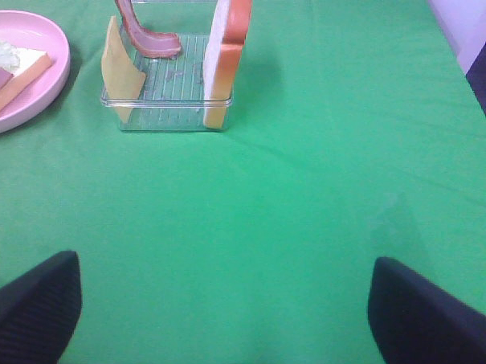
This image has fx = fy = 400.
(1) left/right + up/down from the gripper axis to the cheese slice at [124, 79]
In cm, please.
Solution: Left: 10.6cm and up: 1.6cm
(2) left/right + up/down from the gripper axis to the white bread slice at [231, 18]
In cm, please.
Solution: Right: 0.8cm and up: 7.7cm
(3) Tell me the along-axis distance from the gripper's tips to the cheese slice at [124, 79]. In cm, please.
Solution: 35.0cm
